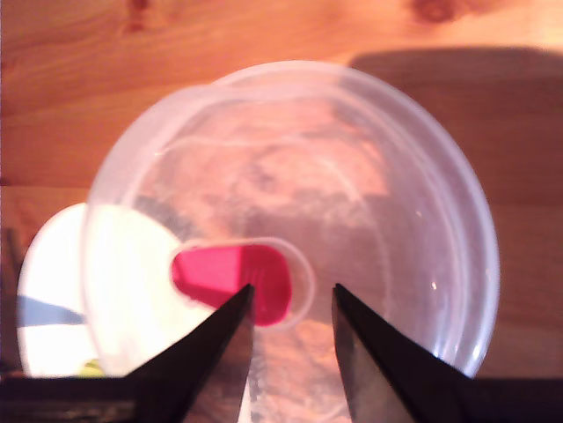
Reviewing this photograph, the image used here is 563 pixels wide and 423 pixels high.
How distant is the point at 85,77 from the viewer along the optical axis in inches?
10.49

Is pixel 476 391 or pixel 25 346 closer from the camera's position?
pixel 476 391

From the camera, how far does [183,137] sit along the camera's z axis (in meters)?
0.231

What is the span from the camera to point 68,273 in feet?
0.908

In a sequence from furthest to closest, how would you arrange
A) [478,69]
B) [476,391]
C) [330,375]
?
1. [330,375]
2. [478,69]
3. [476,391]

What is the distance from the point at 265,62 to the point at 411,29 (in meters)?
0.072

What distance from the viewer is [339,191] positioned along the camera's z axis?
0.189 metres

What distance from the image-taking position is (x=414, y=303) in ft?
0.580

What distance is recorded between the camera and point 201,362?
3.29 inches

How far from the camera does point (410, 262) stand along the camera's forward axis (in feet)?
0.577

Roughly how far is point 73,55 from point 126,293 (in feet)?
0.534

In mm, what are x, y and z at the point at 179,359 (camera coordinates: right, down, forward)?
(-23, 31, 84)

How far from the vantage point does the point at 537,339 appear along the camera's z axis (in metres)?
0.155

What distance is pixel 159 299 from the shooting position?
0.793 feet

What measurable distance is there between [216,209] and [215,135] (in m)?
0.041

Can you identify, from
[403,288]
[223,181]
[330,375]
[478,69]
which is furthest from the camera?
[223,181]

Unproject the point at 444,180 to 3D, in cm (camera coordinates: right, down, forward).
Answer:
(6.5, -1.3, 16.6)

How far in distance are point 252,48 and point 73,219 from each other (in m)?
0.158

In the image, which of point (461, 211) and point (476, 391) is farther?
point (461, 211)

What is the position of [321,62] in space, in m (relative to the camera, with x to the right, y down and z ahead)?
(0.016, -0.070, 0.187)

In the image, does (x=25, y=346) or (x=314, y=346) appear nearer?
(x=314, y=346)

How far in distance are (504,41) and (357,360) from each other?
0.428 feet

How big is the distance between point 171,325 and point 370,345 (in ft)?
0.578
